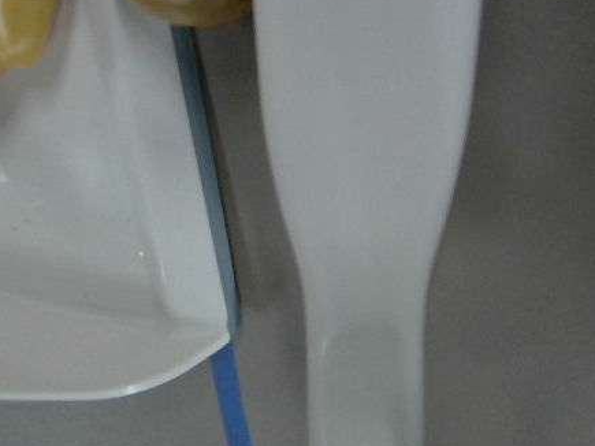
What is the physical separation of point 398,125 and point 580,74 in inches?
2.43

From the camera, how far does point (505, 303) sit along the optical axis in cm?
17.2

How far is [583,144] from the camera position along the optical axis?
15.0cm

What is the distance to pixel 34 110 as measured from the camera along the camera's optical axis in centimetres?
20.7

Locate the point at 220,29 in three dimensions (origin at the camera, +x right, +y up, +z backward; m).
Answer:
(-0.021, 0.054, -0.174)

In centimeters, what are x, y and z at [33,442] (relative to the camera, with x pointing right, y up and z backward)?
(-11.3, -9.4, -27.7)

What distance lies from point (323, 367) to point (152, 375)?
97 mm

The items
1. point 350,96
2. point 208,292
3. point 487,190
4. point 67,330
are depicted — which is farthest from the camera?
point 67,330

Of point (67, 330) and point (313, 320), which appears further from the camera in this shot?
point (67, 330)

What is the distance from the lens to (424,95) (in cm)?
10.8

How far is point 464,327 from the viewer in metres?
0.18

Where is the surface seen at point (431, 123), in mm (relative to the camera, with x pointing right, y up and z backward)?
(23, 17, -110)

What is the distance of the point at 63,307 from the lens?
233 millimetres

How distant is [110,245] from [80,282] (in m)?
0.02

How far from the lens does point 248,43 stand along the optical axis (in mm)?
173

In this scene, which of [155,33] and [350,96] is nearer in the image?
[350,96]

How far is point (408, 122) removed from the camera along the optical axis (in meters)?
0.11

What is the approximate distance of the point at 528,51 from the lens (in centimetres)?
14.7

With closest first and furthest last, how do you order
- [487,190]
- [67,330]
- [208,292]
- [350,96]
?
1. [350,96]
2. [487,190]
3. [208,292]
4. [67,330]

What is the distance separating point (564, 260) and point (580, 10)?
0.06 metres

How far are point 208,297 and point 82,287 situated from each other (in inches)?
2.09

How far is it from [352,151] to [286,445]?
5.65 inches

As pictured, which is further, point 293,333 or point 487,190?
point 293,333
